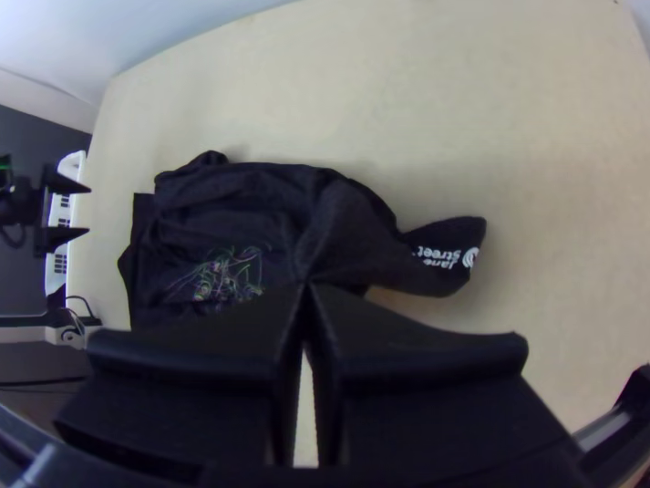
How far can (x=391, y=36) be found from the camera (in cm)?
31.5

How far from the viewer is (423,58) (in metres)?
0.298

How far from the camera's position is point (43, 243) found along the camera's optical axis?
33.7 centimetres

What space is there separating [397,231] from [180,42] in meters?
0.656

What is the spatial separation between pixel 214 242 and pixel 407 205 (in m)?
0.240

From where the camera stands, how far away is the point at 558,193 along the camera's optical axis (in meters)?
0.235

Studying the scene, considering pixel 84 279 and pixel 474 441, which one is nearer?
pixel 474 441

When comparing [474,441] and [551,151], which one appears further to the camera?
[551,151]

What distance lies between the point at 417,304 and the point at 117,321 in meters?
0.597

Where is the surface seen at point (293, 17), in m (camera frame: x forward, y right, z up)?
(0.385, -0.046, 0.343)

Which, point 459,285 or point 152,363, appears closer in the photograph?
point 152,363

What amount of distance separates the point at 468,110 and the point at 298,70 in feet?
0.751

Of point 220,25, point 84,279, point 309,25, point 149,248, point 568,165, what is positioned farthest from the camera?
point 84,279

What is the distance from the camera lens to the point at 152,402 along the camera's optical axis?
0.036 meters

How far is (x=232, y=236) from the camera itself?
37.2 centimetres

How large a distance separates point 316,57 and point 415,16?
0.470 ft

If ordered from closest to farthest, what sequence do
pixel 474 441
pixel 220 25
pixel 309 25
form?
pixel 474 441 < pixel 309 25 < pixel 220 25

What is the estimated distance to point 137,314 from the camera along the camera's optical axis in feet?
1.480

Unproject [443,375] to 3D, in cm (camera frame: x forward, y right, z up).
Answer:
(4.0, 1.7, -1.9)

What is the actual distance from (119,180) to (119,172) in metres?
0.019

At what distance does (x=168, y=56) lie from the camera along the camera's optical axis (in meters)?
0.535

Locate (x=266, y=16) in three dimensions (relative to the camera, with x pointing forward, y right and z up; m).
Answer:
(0.410, -0.094, 0.371)

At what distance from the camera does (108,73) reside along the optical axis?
2.242ft
